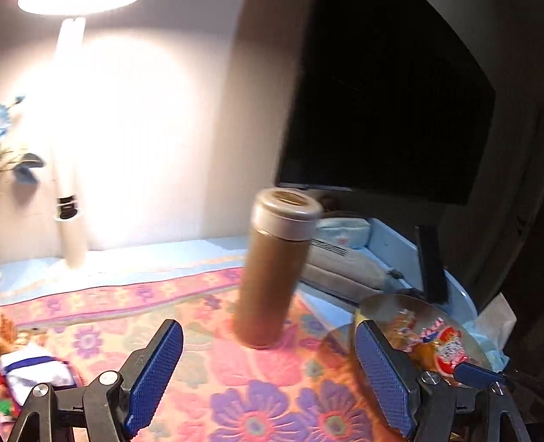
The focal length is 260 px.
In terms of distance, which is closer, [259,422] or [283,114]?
[259,422]

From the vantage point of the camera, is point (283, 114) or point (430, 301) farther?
point (283, 114)

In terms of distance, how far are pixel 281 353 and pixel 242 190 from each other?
33.8cm

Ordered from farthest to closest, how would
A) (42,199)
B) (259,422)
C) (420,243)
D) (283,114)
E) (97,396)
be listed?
1. (283,114)
2. (420,243)
3. (42,199)
4. (259,422)
5. (97,396)

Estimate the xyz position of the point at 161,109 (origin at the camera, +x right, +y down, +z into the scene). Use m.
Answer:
(-0.183, -0.195, 0.393)

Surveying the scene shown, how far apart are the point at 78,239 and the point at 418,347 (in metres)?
0.533

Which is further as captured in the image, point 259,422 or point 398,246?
point 398,246

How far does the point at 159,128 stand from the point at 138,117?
4.5cm

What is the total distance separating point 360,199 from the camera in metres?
0.710

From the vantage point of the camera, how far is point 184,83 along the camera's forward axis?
389 millimetres

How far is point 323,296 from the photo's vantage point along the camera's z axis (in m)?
0.459

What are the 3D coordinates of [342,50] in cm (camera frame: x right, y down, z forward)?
(12.1, -29.7, 37.5)

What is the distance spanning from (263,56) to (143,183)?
32.1 cm

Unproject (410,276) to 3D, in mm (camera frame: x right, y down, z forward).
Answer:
(329, 123, 552)

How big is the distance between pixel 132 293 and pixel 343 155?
0.437m

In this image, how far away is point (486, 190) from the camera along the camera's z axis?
1.352 m

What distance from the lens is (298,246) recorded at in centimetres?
26.4

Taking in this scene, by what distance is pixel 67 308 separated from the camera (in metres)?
0.274

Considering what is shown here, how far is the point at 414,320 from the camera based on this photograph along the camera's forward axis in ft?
0.996

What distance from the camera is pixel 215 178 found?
1.660 ft

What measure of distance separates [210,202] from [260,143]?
15.4 cm

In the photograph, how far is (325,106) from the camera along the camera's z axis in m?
0.415

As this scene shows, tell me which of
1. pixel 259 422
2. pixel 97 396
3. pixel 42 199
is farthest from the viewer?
pixel 42 199
